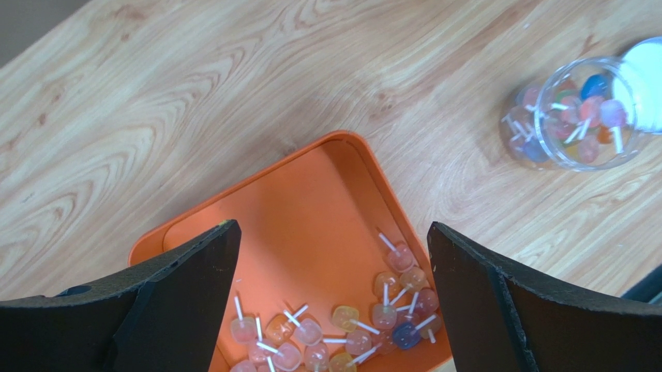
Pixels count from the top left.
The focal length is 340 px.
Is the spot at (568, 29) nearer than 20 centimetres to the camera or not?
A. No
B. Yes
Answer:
A
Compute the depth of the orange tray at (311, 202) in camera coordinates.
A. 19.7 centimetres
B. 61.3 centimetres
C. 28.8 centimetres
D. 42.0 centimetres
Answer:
C
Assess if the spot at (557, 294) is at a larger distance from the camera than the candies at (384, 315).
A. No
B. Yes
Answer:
A
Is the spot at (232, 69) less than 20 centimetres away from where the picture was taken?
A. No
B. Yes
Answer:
A
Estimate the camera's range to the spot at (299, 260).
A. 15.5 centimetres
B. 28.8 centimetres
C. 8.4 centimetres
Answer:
B
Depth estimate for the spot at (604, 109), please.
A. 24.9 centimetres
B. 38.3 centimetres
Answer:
A
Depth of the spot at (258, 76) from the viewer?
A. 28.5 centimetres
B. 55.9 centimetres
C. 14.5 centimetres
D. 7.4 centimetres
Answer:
A
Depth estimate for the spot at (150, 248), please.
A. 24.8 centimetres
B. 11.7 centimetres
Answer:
A
